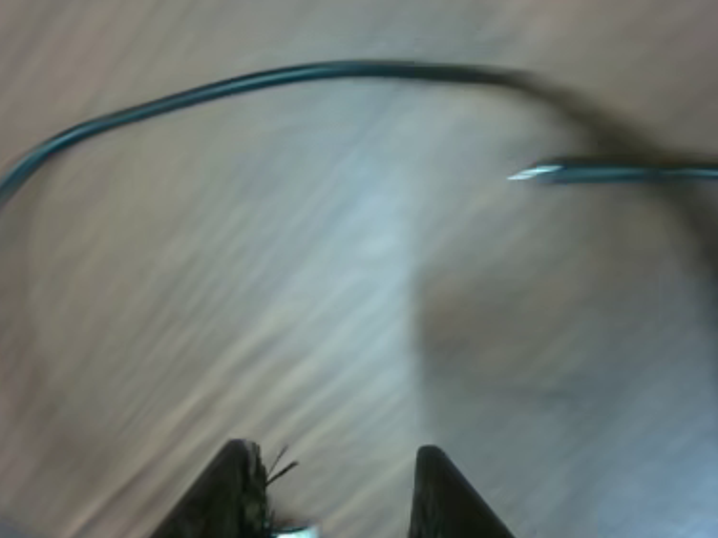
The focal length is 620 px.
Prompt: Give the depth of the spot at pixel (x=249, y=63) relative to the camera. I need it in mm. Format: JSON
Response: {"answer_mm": 182}

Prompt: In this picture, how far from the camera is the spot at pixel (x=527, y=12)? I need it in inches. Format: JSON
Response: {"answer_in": 6.5}

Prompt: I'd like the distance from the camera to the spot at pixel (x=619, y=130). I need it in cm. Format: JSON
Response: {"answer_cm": 16.5}

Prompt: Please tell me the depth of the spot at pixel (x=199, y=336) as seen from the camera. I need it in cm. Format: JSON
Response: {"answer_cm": 19.9}

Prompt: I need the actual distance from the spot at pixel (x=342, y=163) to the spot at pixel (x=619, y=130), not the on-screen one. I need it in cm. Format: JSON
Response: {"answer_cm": 7.6}

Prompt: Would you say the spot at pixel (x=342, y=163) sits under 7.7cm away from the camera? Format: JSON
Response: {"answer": false}

